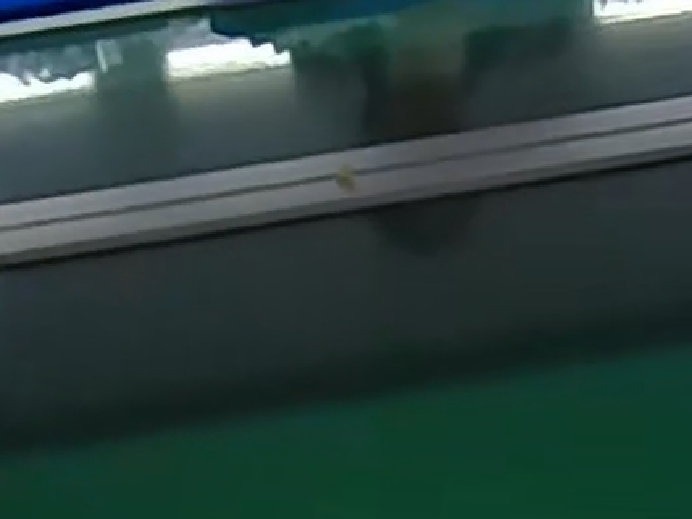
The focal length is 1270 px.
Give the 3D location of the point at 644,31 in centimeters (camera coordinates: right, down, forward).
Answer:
(50.6, -38.7, 215.0)

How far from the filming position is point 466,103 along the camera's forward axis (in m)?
2.058

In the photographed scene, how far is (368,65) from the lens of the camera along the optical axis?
2057 millimetres

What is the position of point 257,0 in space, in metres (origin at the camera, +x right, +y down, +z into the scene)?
(-0.096, -0.280, 1.375)

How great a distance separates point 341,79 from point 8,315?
0.785 metres

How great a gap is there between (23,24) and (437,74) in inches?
32.16

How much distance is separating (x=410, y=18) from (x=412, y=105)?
0.167m

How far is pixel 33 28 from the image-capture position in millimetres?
1380

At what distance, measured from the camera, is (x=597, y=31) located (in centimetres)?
206.2

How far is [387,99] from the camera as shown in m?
2.093

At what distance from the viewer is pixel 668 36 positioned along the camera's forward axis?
2116 mm

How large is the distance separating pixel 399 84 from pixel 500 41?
0.179 metres

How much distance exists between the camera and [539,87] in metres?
2.073

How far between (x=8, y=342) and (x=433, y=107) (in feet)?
2.844

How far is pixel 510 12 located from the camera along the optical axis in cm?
200.3

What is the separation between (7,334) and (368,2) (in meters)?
0.569

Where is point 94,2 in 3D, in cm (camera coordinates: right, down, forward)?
(-27.5, -28.1, 138.6)

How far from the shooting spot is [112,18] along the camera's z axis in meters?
1.386
